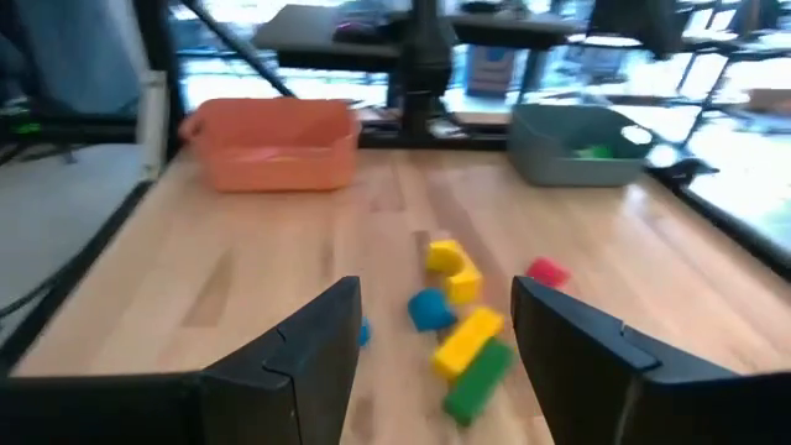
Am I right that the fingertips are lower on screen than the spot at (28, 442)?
No.
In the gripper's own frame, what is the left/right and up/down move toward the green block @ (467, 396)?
Right by 1.4 inches and down by 6.3 inches.
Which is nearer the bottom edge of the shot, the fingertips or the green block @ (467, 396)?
The green block @ (467, 396).
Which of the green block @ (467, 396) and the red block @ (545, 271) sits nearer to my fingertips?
The green block.
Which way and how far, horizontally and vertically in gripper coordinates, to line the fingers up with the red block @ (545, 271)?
Right by 5.1 inches and down by 5.1 inches.
